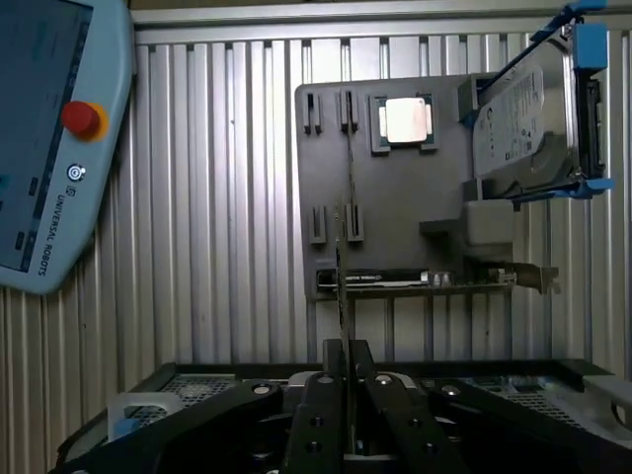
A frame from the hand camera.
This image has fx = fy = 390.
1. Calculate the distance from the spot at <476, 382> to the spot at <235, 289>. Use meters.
~0.250 m
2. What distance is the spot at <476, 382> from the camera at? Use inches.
~14.3 in
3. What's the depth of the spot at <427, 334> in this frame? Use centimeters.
~39.3 cm
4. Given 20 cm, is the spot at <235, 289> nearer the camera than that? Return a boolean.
false
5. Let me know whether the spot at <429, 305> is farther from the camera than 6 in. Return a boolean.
true
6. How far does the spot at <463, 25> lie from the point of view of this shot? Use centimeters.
~38.9 cm
